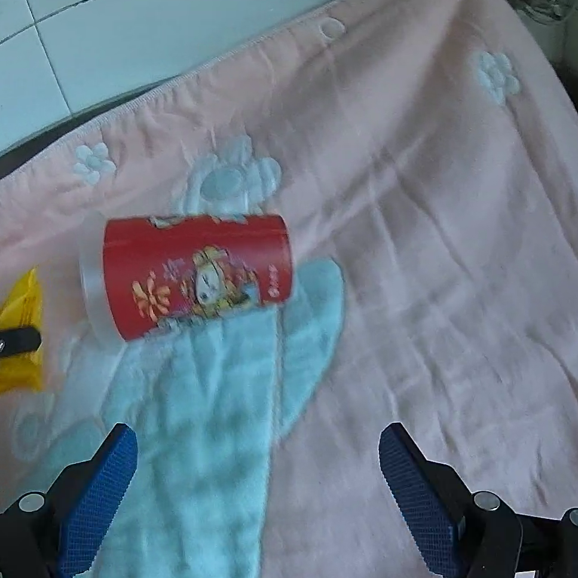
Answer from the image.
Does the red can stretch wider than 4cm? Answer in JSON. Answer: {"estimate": true}
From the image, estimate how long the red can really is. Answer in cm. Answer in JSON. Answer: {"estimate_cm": 11.5}
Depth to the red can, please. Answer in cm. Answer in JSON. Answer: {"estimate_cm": 18.9}
